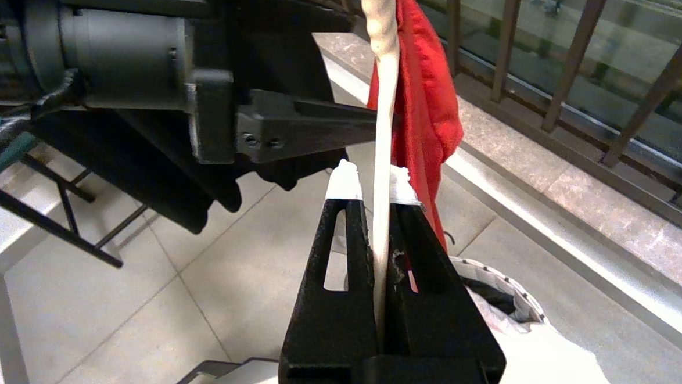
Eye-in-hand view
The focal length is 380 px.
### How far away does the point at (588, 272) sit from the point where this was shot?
92.7 cm

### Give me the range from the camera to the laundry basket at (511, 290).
69.8 cm

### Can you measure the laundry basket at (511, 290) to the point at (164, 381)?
105.0 cm

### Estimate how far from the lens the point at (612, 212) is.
74.1 cm

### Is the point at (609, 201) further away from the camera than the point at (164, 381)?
no

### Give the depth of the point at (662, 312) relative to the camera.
81.3 cm

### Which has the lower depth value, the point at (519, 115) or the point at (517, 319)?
the point at (517, 319)

